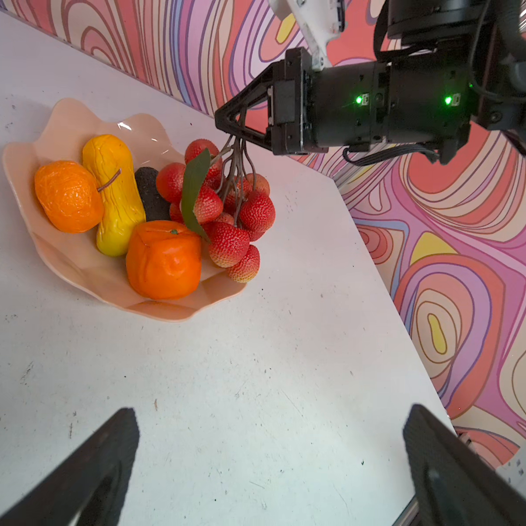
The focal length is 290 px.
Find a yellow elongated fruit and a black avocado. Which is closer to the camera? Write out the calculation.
Yellow elongated fruit: at (112, 191), depth ≈ 29.3 cm
Black avocado: at (149, 191), depth ≈ 33.7 cm
Comparison: 29.3 < 33.7
Answer: yellow elongated fruit
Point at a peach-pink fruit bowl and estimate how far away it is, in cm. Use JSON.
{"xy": [71, 123], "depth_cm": 30.4}
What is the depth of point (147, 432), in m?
0.262
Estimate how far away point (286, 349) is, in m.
0.430
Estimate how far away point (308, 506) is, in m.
0.331
